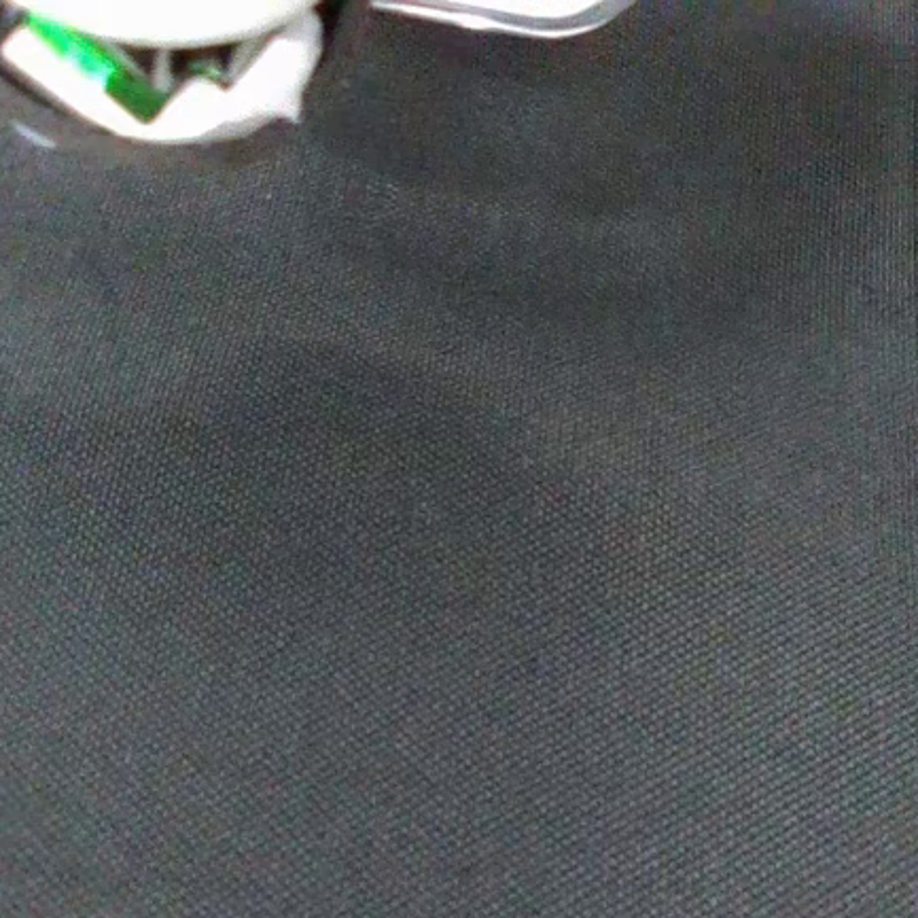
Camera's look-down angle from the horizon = 62 deg
